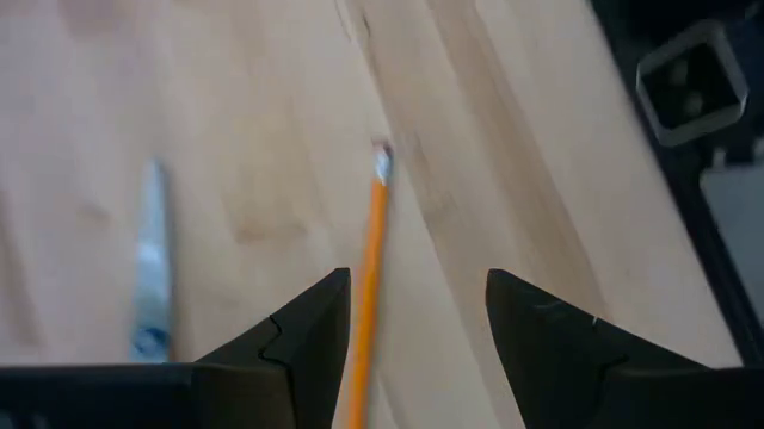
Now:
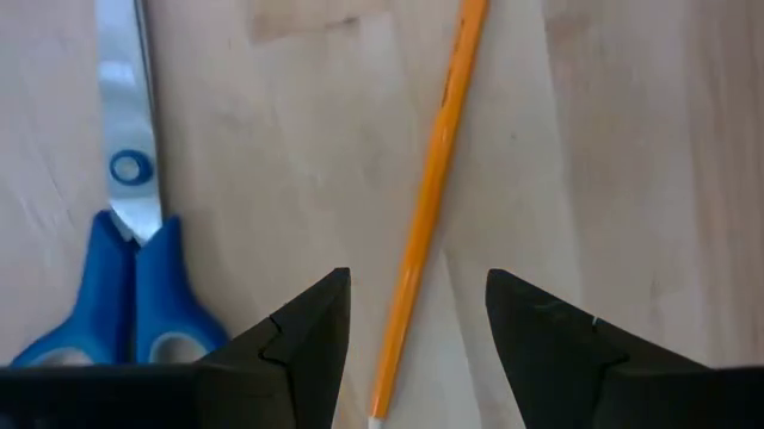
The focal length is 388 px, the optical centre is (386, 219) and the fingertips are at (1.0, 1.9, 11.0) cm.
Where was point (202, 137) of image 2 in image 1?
[202, 313]
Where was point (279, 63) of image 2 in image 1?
[256, 256]
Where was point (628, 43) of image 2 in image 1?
[476, 221]
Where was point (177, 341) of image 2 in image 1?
out of view
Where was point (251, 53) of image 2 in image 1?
[237, 250]
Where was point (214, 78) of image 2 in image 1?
[212, 269]
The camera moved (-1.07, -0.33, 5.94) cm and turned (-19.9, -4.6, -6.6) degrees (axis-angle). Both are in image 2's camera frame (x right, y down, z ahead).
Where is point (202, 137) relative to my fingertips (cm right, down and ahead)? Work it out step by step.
Same point in image 1: (202, 313)
Lens distortion: small
With the camera's turn undone = (202, 313) rotated by (19.9, 4.6, 6.6) degrees = (240, 157)
Parallax in x = 240 - 202 = 38 px
Pixels from centre = 240 - 386 = -146 px
Depth = (focal length × move right - pixels from centre × move ahead) / parallax = (388 × (-1.07) - (-146) × 5.94) / 38 = (-415.16 - (-867.24)) / 38 = 452.08 / 38 = 11.9 cm
Right of the camera = (x - centre x) × depth / focal length = (202 - 386) × 11.9 / 388 = -5.6 cm
Down from the camera = (y - centre y) × depth / focal length = (137 - 219) × 11.9 / 388 = -2.5 cm
From the fingertips = (right, down, depth) - fingertips = (-5.6, -2.5, 11.9) - (1.0, 1.9, 11.0) = (-6.6, -4.4, 0.9) cm
Is that point where the fingertips would close? no
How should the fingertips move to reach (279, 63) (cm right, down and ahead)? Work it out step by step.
Same point in image 1: (256, 256)
Lens distortion: small
With the camera's turn undone = (256, 256) rotated by (19.9, 4.6, 6.6) degrees = (291, 106)
Parallax in y = 106 - 63 = 43 px
Pixels from centre = 106 - 219 = -113 px
Depth = (focal length × move down - pixels from centre × move ahead) / parallax = (388 × (-0.33) - (-113) × 5.94) / 43 = (-128.04 - (-671.22)) / 43 = 543.18 / 43 = 12.6 cm
Right of the camera = (x - centre x) × depth / focal length = (279 - 386) × 12.6 / 388 = -3.5 cm
Down from the camera = (y - centre y) × depth / focal length = (63 - 219) × 12.6 / 388 = -5.1 cm
From the fingertips = (right, down, depth) - fingertips = (-3.5, -5.1, 12.6) - (1.0, 1.9, 11.0) = (-4.5, -7.0, 1.6) cm
Is that point where the fingertips would close? no
